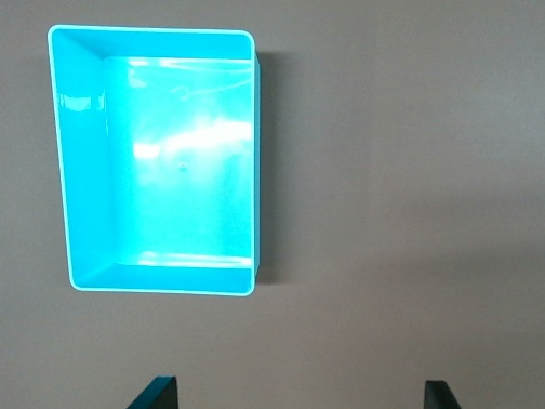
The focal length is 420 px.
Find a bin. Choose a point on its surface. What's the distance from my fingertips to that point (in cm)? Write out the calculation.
Where the fingertips would meet: at (301, 404), depth ~ 16.4 cm
Bin: at (157, 160), depth ~ 60.7 cm
Forward = object depth - fingertip depth = 60.7 - 16.4 = 44.3 cm
Right of the fingertips ~ -23.8 cm
Down from the fingertips ~ -18.6 cm
Distance = sqrt(forward**2 + right**2 + down**2) = sqrt(44.3**2 + (-23.8)**2 + (-18.6)**2) = 53.6 cm
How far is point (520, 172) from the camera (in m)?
0.612
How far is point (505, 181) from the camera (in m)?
0.614
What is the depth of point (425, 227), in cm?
62.7
